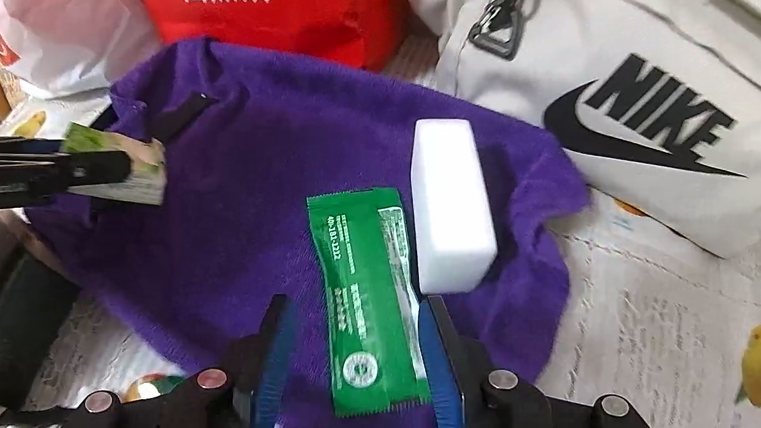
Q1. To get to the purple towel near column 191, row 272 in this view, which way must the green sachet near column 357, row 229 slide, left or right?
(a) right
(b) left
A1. (b)

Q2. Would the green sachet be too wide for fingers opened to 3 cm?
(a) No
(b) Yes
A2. (b)

